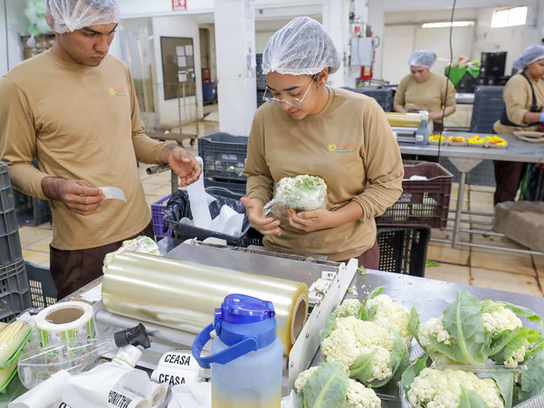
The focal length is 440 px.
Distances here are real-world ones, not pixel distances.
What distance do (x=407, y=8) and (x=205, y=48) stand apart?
6.93 metres

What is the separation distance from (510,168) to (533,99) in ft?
2.43

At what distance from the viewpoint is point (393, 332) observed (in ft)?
3.74

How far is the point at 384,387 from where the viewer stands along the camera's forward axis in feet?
3.78

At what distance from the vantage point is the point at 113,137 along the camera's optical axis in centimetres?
201

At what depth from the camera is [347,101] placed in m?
1.87

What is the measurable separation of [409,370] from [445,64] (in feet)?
41.6

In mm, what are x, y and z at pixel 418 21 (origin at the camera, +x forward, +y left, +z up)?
(12330, -4007, 5003)

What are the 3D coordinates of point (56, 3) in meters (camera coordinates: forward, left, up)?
(1.76, 0.86, 0.80)

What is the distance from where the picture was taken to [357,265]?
1.70 m

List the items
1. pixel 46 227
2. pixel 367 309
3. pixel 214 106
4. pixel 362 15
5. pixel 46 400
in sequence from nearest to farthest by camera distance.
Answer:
pixel 46 400
pixel 367 309
pixel 46 227
pixel 362 15
pixel 214 106

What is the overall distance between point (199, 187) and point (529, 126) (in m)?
3.89

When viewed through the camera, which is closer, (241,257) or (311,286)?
(311,286)

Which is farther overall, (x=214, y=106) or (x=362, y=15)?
(x=214, y=106)

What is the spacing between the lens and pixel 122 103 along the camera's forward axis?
2075mm

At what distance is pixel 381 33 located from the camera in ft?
32.2

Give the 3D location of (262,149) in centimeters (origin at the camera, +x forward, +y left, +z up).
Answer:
(204, 5, 25)

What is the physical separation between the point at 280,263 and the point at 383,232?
1927mm

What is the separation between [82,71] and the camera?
1.95m

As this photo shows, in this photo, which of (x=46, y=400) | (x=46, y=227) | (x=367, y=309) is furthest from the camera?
(x=46, y=227)

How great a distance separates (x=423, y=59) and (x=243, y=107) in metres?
2.52

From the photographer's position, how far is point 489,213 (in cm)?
492
